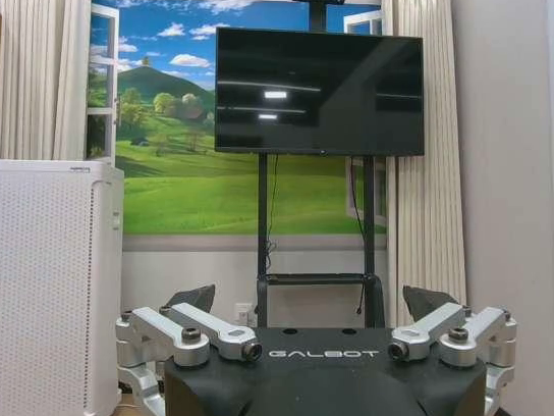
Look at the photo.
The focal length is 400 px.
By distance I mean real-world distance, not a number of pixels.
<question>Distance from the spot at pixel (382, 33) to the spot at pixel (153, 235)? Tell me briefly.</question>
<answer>1.53 m or so.</answer>
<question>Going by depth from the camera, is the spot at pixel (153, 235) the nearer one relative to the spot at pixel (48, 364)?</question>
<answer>no</answer>
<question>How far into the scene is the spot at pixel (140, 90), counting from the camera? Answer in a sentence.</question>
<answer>It's 2.01 m away.</answer>
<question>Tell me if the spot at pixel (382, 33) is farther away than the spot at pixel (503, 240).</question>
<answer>yes</answer>
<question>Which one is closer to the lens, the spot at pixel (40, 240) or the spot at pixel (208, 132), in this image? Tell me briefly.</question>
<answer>The spot at pixel (40, 240), by the look of it.</answer>
